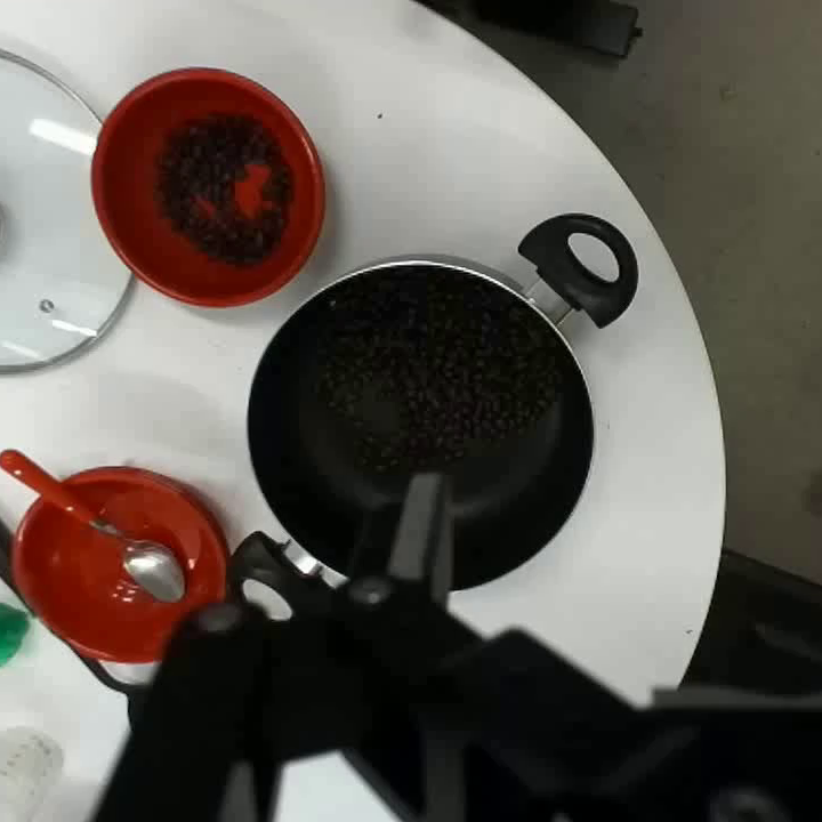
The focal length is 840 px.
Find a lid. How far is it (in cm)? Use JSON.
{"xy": [22, 230], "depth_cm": 63.6}
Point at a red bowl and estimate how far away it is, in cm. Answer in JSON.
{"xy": [120, 223], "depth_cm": 59.2}
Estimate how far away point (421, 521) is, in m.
0.14
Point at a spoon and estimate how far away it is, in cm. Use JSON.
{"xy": [153, 571], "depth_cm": 68.3}
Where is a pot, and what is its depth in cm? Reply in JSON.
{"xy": [512, 502], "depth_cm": 67.0}
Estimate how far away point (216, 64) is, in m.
0.60
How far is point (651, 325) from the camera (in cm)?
65.7
